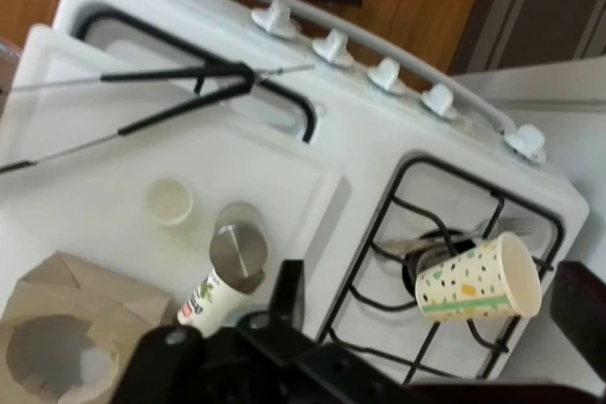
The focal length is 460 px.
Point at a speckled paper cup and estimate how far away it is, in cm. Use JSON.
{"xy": [469, 281], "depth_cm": 46.1}
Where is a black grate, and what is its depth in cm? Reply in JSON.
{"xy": [368, 249], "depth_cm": 52.6}
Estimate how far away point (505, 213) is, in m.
0.555
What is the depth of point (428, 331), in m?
0.565
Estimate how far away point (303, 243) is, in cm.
47.9
